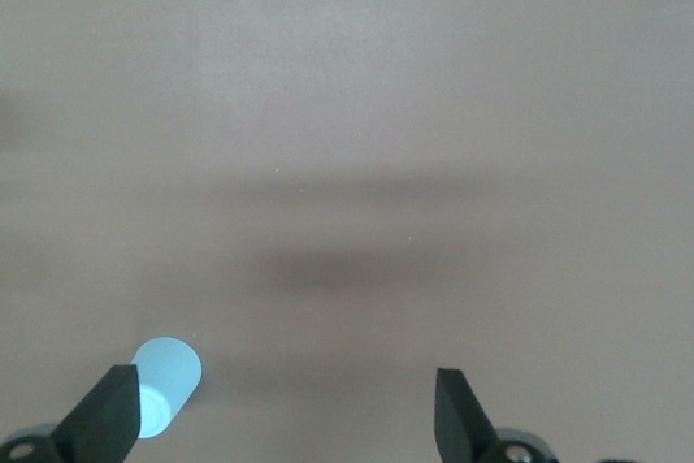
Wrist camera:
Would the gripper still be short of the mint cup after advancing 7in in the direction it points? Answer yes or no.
yes

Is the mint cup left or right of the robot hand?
left

